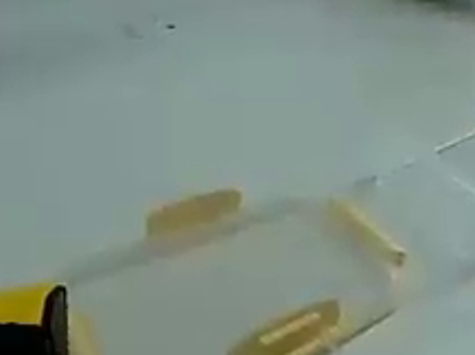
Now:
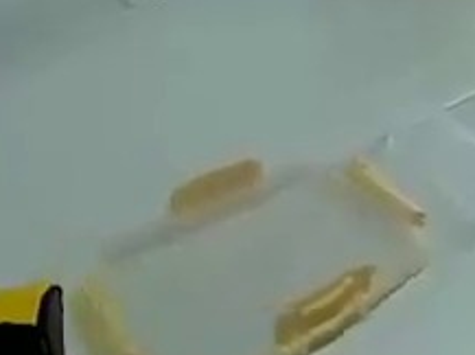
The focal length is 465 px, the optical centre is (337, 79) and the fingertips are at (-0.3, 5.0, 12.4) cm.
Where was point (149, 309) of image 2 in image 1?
[115, 326]
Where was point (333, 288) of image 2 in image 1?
[294, 320]
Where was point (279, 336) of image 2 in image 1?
out of view
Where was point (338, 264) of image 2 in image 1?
[305, 296]
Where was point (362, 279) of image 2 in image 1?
[328, 314]
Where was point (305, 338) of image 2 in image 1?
out of view
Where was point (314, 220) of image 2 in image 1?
[289, 253]
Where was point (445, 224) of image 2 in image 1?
[427, 264]
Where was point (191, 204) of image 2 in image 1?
[166, 230]
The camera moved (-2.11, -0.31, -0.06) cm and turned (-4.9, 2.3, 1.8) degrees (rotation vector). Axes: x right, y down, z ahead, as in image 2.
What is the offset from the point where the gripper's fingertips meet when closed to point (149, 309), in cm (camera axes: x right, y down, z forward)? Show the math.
Same point in image 1: (115, 326)
Lens distortion: too large to triangulate
Depth ~ 20.1 cm
Right of the camera ~ -9.6 cm
Down from the camera ~ 11.7 cm
Offset = (right, down, depth) - fingertips = (-9.6, 11.7, 20.1) - (-0.3, 5.0, 12.4) = (-9.3, 6.7, 7.7) cm
Between the fingers? no
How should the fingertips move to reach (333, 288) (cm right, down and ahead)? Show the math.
Same point in image 1: (294, 320)
Lens distortion: noticeable, but triangulation still works here
Without the rotation = (294, 320) rotated by (4.9, -2.3, -1.8) degrees = (284, 274)
Shift in x = 284 - 333 = -49 px
Pixels from centre = 284 - 337 = -53 px
Depth = (focal length * move right - pixels from centre * move ahead) / shift = (465 * (-2.11) - (-53) * (-0.06)) / (-49) = (-981.15 - 3.18) / (-49) = -984.33 / (-49) = 20.1 cm
Right of the camera ~ -0.2 cm
Down from the camera ~ 9.7 cm
Offset = (right, down, depth) - fingertips = (-0.2, 9.7, 20.1) - (-0.3, 5.0, 12.4) = (0.1, 4.7, 7.7) cm
Between the fingers? no
